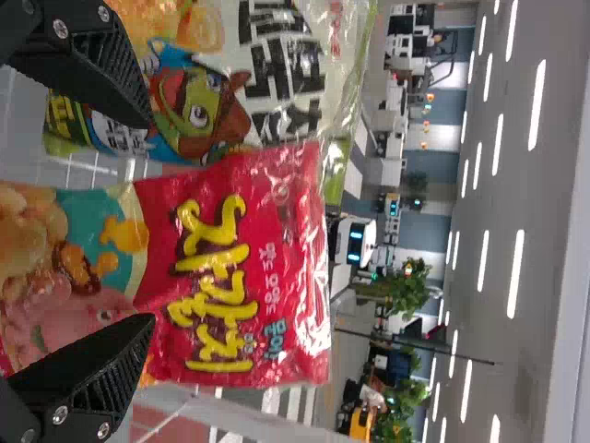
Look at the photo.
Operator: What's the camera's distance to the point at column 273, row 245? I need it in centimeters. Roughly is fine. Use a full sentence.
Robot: In this image, the depth of the point at column 273, row 245 is roughly 23 cm.
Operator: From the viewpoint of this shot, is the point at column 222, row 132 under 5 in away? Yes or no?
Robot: No.
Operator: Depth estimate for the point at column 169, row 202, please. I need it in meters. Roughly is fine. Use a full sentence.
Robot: The point at column 169, row 202 appears at a camera distance of 0.22 m.
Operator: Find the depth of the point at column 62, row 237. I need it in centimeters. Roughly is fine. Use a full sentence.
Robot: The point at column 62, row 237 is at a depth of 20 cm.
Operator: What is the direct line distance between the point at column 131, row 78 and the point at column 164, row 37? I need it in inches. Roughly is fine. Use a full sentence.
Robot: The distance separating the point at column 131, row 78 and the point at column 164, row 37 is roughly 5 in.
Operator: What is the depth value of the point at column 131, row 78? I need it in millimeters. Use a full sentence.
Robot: The point at column 131, row 78 lies at roughly 135 mm from the camera.
